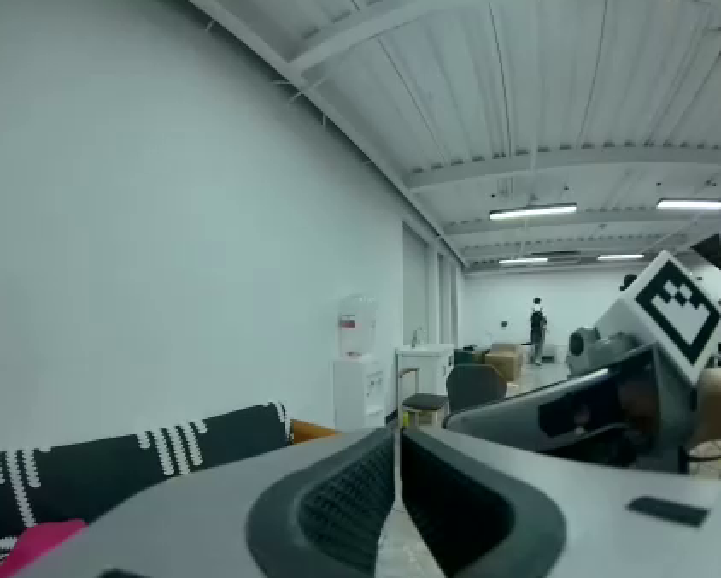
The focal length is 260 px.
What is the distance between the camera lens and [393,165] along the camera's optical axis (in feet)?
9.396

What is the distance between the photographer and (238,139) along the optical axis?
1.365 metres

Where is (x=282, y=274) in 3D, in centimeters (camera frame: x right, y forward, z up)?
(-49.7, 163.4, 9.3)

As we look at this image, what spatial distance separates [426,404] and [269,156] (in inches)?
88.86

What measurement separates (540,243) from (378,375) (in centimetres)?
479.8

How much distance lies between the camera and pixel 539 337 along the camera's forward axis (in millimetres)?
4209

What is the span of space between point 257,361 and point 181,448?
601mm

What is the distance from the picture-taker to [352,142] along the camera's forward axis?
249.2 cm

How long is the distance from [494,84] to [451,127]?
635 millimetres

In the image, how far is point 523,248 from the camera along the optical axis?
475.6 cm

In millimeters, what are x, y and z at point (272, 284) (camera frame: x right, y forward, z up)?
(-538, 1555, 27)

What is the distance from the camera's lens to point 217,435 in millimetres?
1061

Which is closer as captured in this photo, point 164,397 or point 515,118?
point 164,397

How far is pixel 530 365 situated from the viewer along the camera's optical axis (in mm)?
4405

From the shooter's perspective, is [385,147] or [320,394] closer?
[320,394]

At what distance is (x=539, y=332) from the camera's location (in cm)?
420.4

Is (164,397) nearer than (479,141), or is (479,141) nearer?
(164,397)

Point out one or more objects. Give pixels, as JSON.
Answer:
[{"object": "pink pillow", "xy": [33, 548]}]
